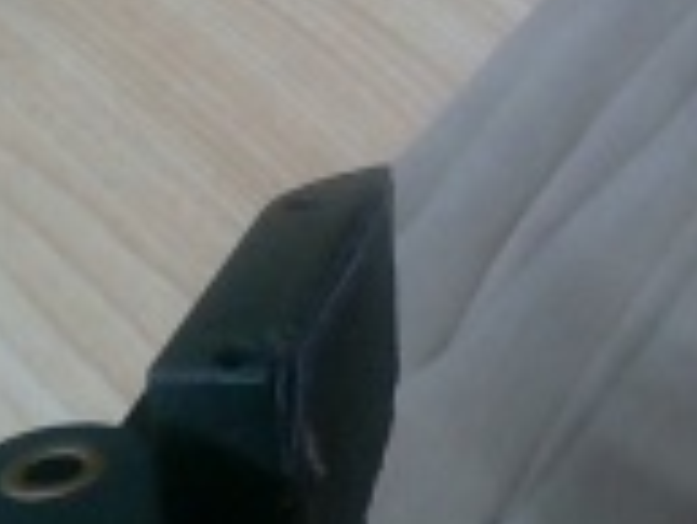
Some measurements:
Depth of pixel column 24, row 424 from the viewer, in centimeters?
20.9 centimeters
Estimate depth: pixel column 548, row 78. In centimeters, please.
16.9 centimeters
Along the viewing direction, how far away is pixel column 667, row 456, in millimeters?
122 millimeters
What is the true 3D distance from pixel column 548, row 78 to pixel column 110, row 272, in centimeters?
9.0 centimeters
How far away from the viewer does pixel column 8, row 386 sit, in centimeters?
21.4 centimeters
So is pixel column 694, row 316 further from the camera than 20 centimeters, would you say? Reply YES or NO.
NO
